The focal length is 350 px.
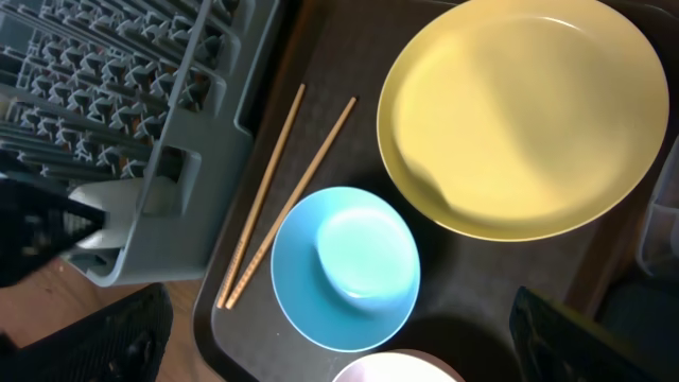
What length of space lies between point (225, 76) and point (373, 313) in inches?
9.57

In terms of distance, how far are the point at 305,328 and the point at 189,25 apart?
0.37 meters

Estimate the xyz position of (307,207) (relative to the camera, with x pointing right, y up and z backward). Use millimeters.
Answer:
(-24, -15, -279)

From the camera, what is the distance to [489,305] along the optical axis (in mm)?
253

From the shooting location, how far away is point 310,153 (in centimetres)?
33.0

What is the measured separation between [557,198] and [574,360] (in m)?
0.20

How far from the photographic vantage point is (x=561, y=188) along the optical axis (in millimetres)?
242

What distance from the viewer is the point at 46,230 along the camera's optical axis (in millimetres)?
229

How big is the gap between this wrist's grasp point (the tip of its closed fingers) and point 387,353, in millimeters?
166

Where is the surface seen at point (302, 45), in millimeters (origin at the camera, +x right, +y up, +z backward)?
(-34, 146, -347)

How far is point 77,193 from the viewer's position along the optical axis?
0.991 feet

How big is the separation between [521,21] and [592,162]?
0.388 feet

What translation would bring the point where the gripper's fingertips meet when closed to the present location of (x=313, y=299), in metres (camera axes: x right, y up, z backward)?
(-0.019, -0.059, -0.197)

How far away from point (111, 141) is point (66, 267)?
0.20 metres

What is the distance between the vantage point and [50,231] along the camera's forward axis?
23.2 cm

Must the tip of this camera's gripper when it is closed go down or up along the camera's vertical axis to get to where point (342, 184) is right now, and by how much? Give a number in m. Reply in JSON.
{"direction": "up", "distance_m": 0.040}

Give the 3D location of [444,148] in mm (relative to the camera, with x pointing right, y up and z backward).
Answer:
(87, 33, -278)

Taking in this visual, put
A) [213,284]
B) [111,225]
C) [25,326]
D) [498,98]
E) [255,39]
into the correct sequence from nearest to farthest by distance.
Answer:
1. [498,98]
2. [111,225]
3. [255,39]
4. [213,284]
5. [25,326]

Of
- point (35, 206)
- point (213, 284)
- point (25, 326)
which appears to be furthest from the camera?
point (25, 326)

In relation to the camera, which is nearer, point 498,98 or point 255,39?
point 498,98

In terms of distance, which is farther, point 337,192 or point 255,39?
point 255,39

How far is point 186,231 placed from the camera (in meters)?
0.32

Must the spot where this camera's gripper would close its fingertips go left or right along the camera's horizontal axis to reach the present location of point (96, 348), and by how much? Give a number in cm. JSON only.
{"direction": "left", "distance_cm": 4.4}

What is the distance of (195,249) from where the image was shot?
340mm

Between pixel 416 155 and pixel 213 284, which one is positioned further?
pixel 213 284

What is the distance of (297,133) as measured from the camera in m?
0.34

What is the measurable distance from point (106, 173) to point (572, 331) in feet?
1.54
